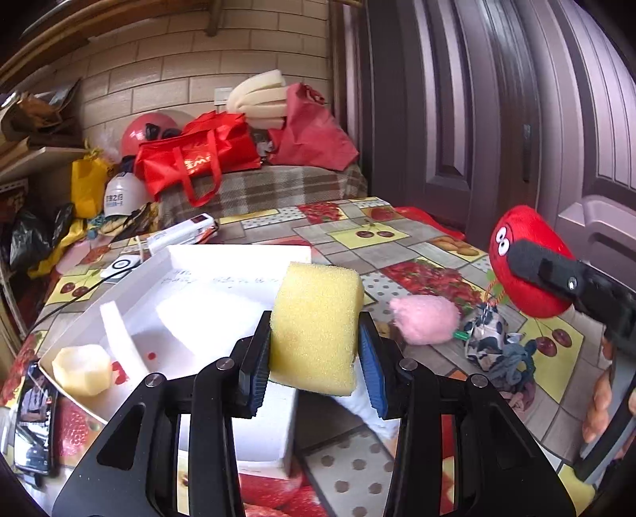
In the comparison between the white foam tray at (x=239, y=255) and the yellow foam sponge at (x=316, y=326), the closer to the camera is the yellow foam sponge.
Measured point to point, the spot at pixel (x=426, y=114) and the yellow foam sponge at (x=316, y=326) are 98.9 centimetres apart.
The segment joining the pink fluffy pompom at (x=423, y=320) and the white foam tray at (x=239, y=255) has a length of 27.7 centimetres.
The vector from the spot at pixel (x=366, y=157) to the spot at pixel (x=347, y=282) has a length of 90.6 centimetres.
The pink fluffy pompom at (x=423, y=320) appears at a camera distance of 20.7 centimetres.
